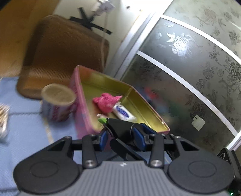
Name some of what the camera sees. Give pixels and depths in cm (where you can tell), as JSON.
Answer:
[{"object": "brown cushion", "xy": [64, 57], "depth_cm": 36.2}, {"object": "pink tin", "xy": [82, 96]}, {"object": "patterned frosted glass door", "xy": [188, 67]}, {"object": "blue cloth", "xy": [30, 128], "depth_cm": 16.4}, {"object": "white packet", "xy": [123, 113]}, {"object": "round can", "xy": [58, 104], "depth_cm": 20.3}]

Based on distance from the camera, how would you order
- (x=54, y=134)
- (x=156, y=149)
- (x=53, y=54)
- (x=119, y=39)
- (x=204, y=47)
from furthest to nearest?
(x=119, y=39), (x=204, y=47), (x=53, y=54), (x=54, y=134), (x=156, y=149)

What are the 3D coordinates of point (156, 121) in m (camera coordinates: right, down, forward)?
(0.127, 0.076, 0.413)

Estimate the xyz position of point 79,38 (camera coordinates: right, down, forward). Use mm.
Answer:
(-172, -251, 361)

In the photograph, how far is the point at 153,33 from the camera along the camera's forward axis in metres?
0.508

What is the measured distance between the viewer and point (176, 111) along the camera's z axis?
0.464 metres

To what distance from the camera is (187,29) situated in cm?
40.3

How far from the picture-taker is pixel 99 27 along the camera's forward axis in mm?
413

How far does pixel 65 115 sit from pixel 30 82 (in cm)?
18.2

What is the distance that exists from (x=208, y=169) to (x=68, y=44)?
0.473 meters

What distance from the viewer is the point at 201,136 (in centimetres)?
39.5

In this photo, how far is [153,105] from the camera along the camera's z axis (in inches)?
20.80

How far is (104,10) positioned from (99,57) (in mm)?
216

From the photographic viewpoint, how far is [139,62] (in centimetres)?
56.6

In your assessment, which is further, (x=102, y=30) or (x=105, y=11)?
(x=102, y=30)

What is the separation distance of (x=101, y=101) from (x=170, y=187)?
0.315 m

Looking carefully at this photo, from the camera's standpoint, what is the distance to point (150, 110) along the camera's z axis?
17.85 inches

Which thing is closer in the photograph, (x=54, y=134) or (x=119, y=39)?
(x=54, y=134)
